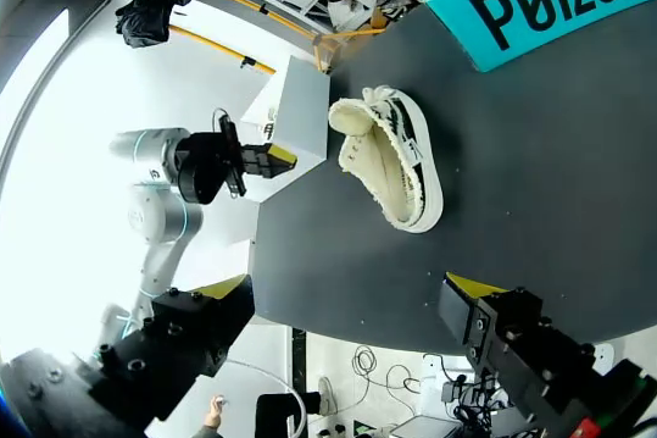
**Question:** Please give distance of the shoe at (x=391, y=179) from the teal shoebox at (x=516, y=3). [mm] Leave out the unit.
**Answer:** 305

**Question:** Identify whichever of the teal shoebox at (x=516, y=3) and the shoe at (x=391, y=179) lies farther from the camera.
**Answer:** shoe

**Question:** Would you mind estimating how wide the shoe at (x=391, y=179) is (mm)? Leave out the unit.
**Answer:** 125

